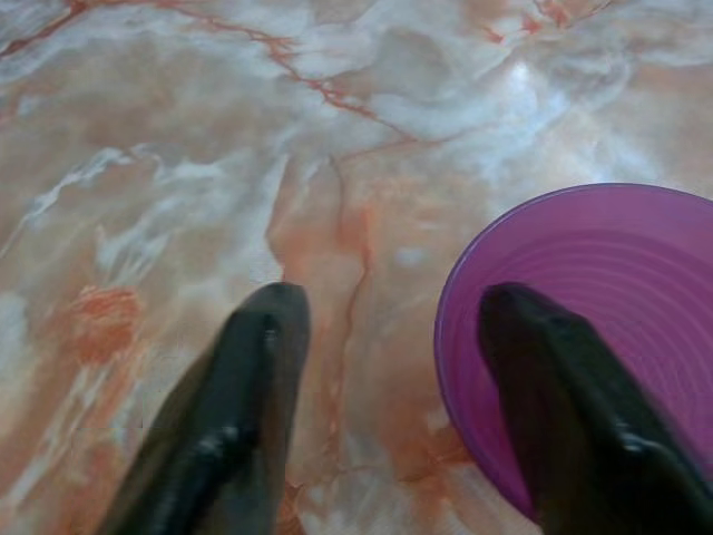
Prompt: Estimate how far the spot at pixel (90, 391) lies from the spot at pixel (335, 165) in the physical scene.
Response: roughly 15.0 cm

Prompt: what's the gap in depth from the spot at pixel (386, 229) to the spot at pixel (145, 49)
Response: roughly 11.5 cm

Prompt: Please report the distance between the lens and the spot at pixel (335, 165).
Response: roughly 23.1 cm

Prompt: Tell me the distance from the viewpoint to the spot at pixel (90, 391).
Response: roughly 18.8 cm

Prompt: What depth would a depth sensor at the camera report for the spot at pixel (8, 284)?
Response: roughly 22.6 cm

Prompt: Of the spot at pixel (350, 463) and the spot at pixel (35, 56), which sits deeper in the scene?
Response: the spot at pixel (35, 56)

